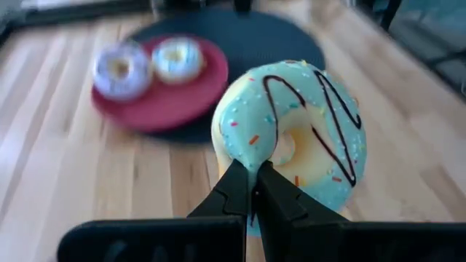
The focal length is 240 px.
Would getting the large mint-iced donut near <284, 102> to the red plate near <172, 104> involve moving it closer to the camera or farther from the camera? Answer in JSON. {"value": "farther"}
Does the white-iced donut near <121, 68> measure under 10 cm across? Answer in JSON. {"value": true}
Toward which side of the frame must the large mint-iced donut near <284, 102> be moved to get to the white-iced donut near <121, 68>? Say left or right. Answer in JSON. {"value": "left"}
Someone wants to drag the large mint-iced donut near <284, 102> to the red plate near <172, 104>. Do they drag it right or left in the picture? Answer in JSON. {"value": "left"}
does moving the white-iced donut near <121, 68> to the large mint-iced donut near <284, 102> mean bringing it closer to the camera or farther from the camera? Answer in JSON. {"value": "closer"}
